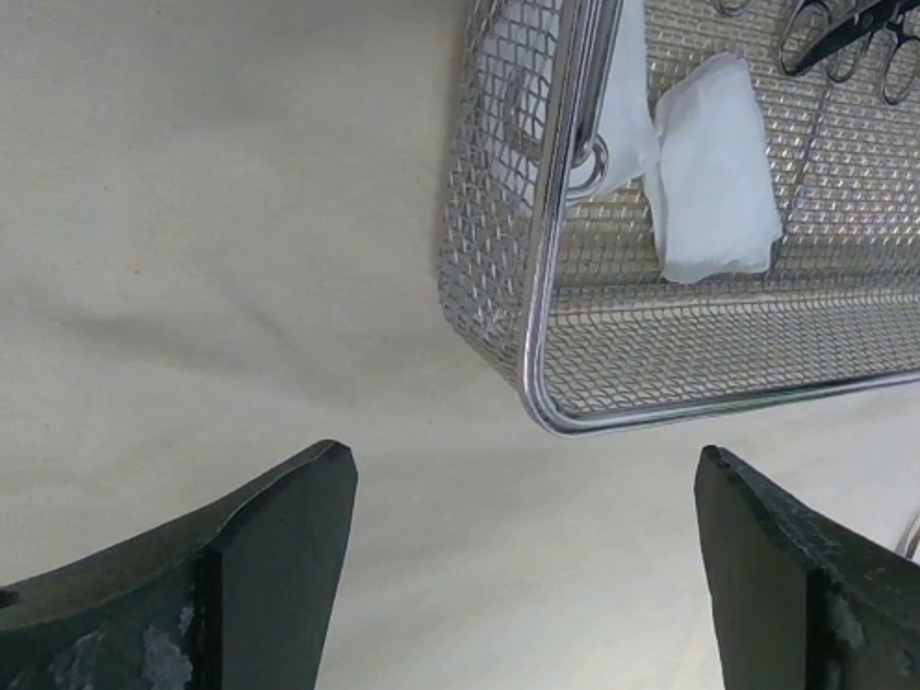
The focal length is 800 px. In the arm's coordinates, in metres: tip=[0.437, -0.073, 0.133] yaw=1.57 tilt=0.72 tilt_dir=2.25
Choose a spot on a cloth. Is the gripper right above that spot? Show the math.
Cloth: pixel (711, 188)
Spot straight below the gripper: (317, 278)
Gap right in the image ≈ 0.136 m
Gap up in the image ≈ 0.013 m
Image right, in the arm's axes = (cos(yaw), sin(yaw)) = (cos(1.57), sin(1.57)) = (0.001, 1.000)
Image up, in the arm's axes = (-sin(yaw), cos(yaw)) = (-1.000, 0.001)
Move = gap right × image right + gap up × image up = 0.136 × (0.001, 1.000) + 0.013 × (-1.000, 0.001) = (-0.013, 0.136) m
New position = tip + move = (0.437, -0.073) + (-0.013, 0.136) = (0.424, 0.063) m
Distance to move = √((-0.013)² + 0.136²) = 0.137 m
Lined up (within 0.02 m)? 0.137 ≥ 0.02, so no
